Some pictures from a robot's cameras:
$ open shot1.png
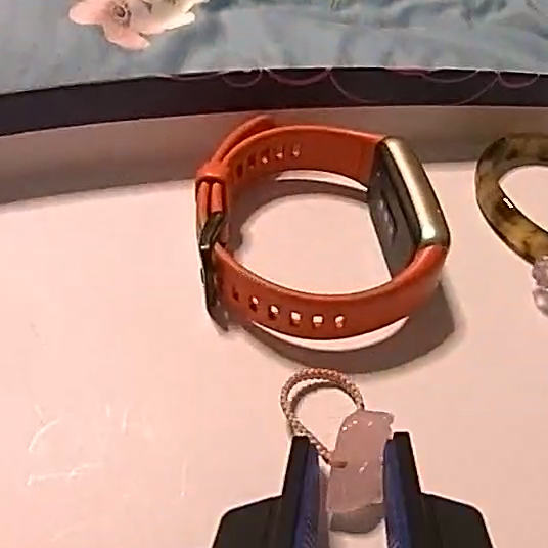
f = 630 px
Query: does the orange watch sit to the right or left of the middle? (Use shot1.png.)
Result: right
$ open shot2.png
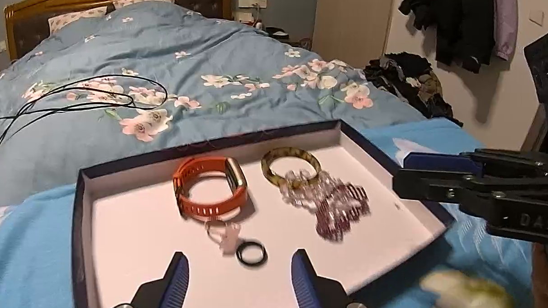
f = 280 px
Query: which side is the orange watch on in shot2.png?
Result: left
